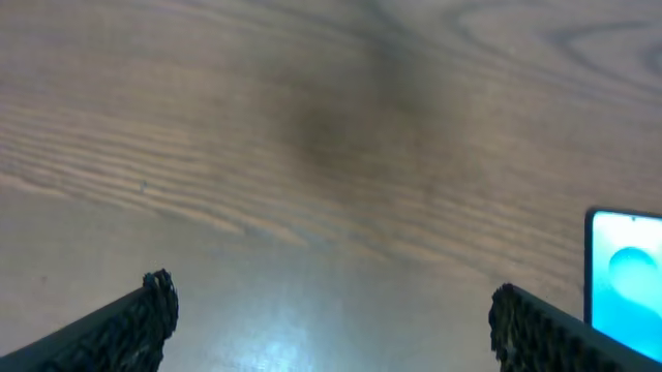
what sideways move puts the gripper in line with the phone? A rough figure will do.

10 inches to the right

Tell me the along-axis distance from the gripper's tips to the phone. A rough figure will do.

About 7 inches

